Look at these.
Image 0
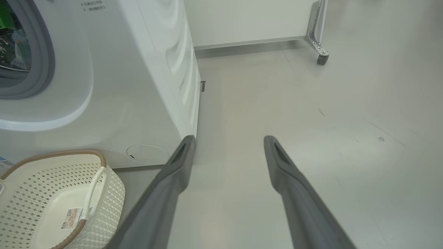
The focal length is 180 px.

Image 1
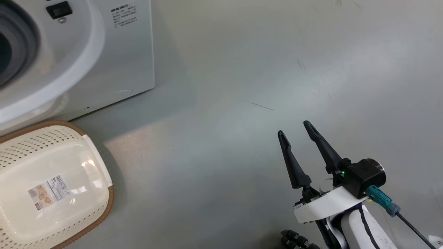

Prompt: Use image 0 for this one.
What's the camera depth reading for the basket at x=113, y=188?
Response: 40.6 cm or so.

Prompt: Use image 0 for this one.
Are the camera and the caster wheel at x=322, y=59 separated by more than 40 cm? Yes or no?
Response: yes

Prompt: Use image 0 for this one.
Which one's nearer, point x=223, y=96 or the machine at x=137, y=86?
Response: Looks like the machine at x=137, y=86.

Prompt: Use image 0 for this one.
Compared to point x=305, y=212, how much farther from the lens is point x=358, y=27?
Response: Roughly 107.2 cm.

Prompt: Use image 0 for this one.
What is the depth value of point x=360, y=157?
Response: Point x=360, y=157 sits about 48.9 cm away.

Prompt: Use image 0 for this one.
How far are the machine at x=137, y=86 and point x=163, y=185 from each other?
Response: Estimated: 28.1 cm.

